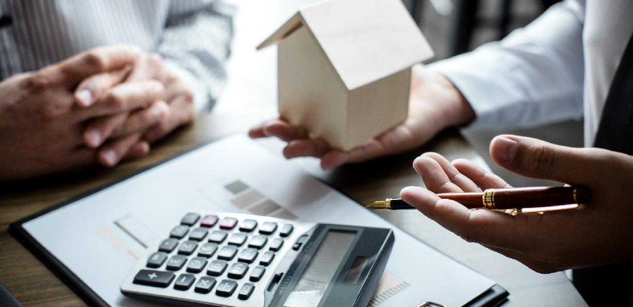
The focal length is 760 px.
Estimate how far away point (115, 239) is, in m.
0.546
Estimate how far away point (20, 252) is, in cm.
53.8
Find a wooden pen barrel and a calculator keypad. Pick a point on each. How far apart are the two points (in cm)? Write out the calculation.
Wooden pen barrel: at (521, 197), depth ~ 42.8 cm
Calculator keypad: at (215, 256), depth ~ 50.9 cm
Offset in the image plane ~ 18.8 cm
Depth offset = 50.9 - 42.8 = 8.1 cm
Straight-line distance = sqrt(offset in the image plane**2 + depth offset**2) = sqrt(18.8**2 + 8.1**2) = 20.5 cm
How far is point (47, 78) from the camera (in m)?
0.617
